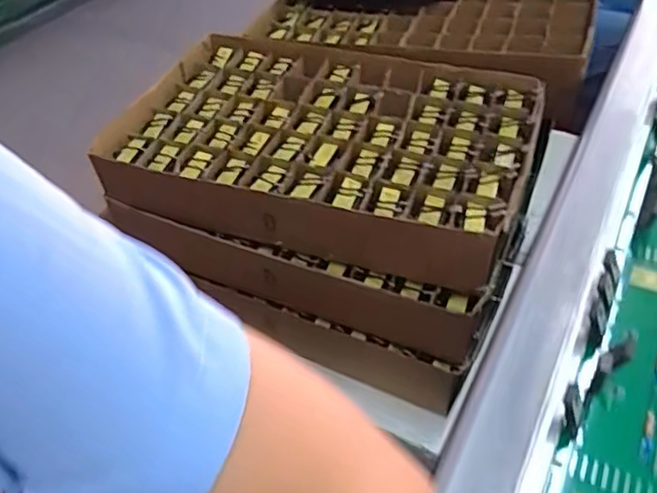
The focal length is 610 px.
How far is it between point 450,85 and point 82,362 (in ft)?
1.841

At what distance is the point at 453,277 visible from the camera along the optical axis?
0.528 m

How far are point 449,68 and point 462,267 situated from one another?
0.266 metres

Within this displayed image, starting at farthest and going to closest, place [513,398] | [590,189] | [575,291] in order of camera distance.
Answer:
1. [590,189]
2. [575,291]
3. [513,398]

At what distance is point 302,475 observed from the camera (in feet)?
0.661

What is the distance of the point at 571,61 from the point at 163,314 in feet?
1.921

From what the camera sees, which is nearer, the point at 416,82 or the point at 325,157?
the point at 325,157

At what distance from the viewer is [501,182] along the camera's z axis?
1.745 ft

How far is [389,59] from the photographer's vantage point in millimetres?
698

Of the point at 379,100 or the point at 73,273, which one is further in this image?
the point at 379,100

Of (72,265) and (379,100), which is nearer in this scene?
(72,265)

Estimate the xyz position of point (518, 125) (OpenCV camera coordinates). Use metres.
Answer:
(0.181, -0.116, 0.598)

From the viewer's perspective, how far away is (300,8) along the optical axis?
32.68 inches

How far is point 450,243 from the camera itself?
0.498 meters

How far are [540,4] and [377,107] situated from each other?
0.276 m

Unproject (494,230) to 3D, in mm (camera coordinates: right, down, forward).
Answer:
(129, -12, 486)

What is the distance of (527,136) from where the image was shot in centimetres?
58.3

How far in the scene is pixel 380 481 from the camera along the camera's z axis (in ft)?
0.668

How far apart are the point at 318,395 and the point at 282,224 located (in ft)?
1.168

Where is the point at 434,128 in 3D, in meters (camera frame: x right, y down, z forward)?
(0.104, -0.116, 0.612)

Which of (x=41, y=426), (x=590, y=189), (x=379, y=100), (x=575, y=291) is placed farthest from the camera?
(x=379, y=100)

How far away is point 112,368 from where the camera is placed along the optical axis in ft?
0.578

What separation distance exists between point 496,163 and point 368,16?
1.093ft
